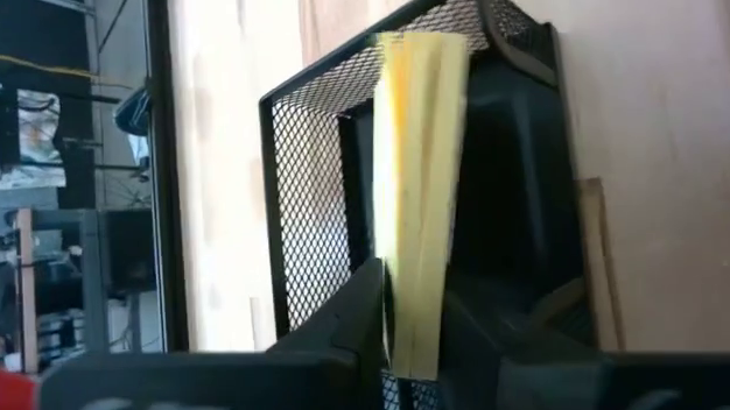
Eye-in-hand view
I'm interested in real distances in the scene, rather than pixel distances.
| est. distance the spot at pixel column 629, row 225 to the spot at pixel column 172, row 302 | 38 cm |
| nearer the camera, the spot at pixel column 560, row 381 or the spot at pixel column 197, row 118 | the spot at pixel column 560, row 381 |
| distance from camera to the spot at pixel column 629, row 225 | 11 cm |
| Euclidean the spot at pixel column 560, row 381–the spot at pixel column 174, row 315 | 39 cm |
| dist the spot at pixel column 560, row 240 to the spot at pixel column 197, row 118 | 32 cm |
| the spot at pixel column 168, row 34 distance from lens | 39 cm |
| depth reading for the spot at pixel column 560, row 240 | 12 cm |
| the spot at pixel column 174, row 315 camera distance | 36 cm |
